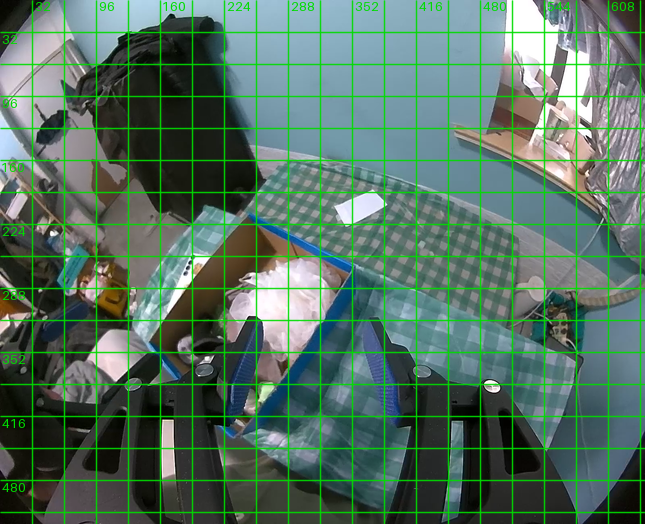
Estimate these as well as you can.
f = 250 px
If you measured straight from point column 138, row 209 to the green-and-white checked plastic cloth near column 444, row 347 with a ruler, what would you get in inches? 97.0 inches.
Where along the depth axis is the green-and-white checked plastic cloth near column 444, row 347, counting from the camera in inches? 14.6 inches.
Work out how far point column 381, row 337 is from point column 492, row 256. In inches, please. 36.4 inches.
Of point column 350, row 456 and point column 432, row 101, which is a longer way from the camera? Point column 432, row 101.
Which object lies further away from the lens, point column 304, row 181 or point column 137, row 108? Point column 304, row 181.
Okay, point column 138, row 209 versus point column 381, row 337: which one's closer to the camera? Point column 381, row 337.
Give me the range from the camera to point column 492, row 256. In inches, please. 29.6 inches.
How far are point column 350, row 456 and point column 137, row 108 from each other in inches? 46.9 inches.
